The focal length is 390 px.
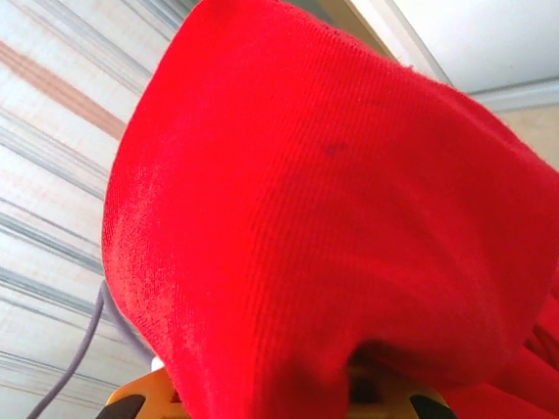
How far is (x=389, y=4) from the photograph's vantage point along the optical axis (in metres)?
0.592

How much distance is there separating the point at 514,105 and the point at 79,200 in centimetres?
68.6

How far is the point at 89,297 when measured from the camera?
66.9 centimetres

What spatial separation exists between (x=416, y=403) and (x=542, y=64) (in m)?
0.661

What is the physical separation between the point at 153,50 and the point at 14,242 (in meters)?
0.402

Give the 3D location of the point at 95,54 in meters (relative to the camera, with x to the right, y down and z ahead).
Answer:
(-0.310, -0.262, 0.645)

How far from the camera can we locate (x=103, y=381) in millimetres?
688

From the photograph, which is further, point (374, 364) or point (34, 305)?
point (34, 305)

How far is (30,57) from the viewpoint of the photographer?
595 millimetres

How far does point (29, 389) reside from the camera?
0.625 meters

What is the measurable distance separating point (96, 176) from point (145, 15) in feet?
0.990

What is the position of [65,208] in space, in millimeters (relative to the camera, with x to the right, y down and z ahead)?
(-359, -2, 639)

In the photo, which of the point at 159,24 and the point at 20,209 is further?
the point at 159,24

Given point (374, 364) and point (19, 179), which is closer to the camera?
point (374, 364)

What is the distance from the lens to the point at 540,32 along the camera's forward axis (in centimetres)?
52.0

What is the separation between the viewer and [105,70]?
0.656 meters

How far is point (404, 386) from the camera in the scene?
0.066 metres

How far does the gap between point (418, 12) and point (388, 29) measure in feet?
0.199

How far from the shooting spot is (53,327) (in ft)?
2.097

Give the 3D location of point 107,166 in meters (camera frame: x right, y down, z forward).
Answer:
(-0.301, -0.075, 0.671)

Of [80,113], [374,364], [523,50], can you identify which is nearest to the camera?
[374,364]

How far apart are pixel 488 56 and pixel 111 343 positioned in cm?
79.5

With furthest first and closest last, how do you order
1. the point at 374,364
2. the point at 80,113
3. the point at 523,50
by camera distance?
the point at 80,113, the point at 523,50, the point at 374,364
